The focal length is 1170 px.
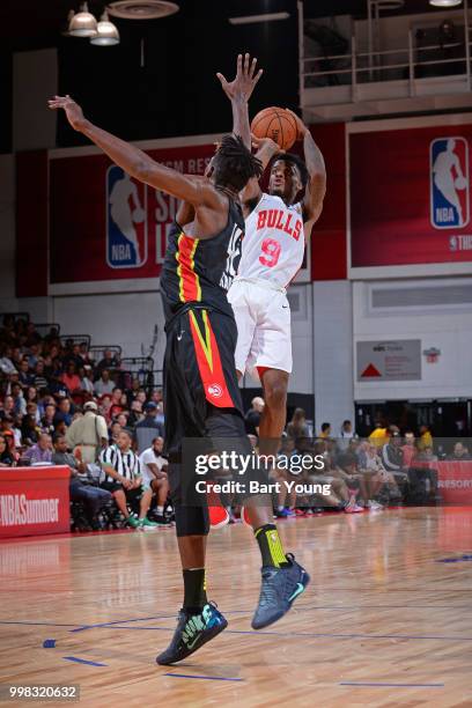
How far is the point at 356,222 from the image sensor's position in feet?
87.3

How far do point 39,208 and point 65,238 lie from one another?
3.22ft

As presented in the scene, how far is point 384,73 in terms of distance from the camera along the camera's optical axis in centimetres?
2553

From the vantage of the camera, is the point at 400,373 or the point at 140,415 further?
the point at 400,373

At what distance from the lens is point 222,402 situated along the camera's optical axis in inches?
200

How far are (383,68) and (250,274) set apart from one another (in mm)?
18457

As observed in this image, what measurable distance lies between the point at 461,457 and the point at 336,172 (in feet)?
27.8

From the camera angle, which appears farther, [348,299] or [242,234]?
[348,299]

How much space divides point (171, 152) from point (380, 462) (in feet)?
37.9

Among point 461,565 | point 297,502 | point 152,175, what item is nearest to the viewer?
point 152,175

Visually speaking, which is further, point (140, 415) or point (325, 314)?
point (325, 314)

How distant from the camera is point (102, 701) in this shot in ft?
13.9

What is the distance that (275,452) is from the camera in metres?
6.83

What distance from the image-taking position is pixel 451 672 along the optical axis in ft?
15.3

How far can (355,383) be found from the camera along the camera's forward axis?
1040 inches

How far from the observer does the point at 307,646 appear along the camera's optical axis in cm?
542

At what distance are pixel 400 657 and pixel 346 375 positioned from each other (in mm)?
21472

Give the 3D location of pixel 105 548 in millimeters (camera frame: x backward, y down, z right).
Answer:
(-12523, 2080, -1388)

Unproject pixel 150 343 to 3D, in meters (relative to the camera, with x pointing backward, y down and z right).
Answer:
(-27.89, -0.26, -2.02)

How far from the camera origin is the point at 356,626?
600cm

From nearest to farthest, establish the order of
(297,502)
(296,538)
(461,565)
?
(461,565)
(296,538)
(297,502)

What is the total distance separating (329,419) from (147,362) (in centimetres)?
445

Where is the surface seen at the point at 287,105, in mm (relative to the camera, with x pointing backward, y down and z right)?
(-26609, -5625, 1167)
